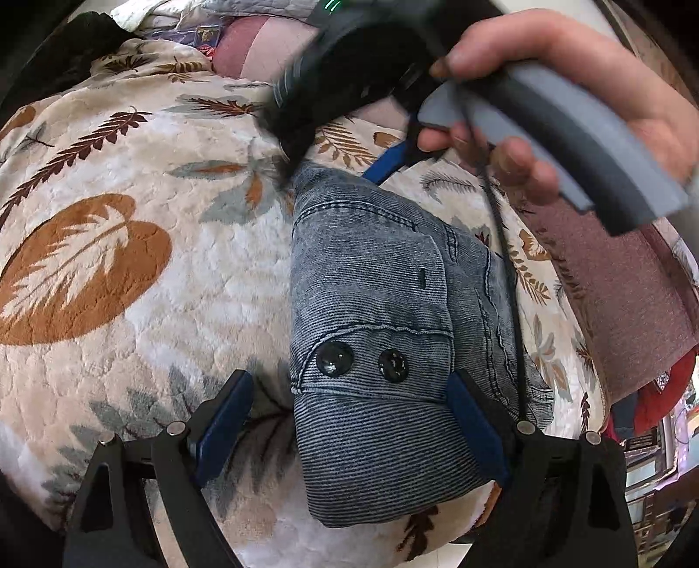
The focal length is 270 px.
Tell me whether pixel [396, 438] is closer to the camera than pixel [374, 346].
Yep.
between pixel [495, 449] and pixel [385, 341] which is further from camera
That's pixel [385, 341].
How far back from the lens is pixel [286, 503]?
Estimated at 0.094 metres.
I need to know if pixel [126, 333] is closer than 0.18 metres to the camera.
Yep.
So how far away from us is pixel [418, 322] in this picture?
Approximately 0.125 metres.
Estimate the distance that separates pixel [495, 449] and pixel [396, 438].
Somewhere around 0.037 metres.
